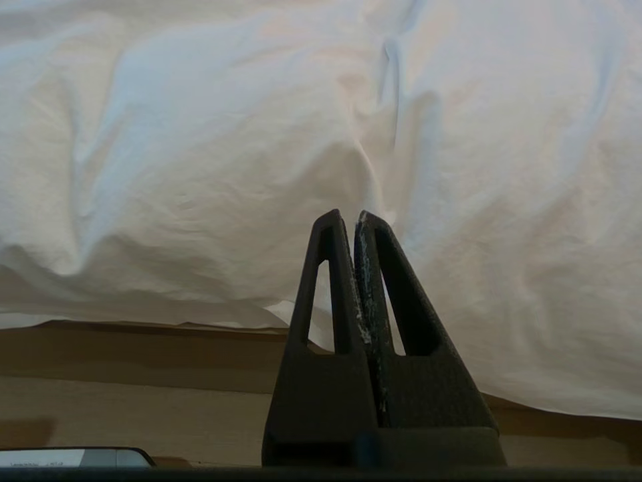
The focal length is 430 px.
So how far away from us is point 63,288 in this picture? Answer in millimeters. I'd estimate 380 mm.
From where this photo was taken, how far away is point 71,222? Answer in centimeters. It's about 35.4 cm away.
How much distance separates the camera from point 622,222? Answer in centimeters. Close to 33.6 cm.
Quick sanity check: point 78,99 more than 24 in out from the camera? No
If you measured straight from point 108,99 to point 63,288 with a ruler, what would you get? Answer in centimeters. approx 17.2 cm
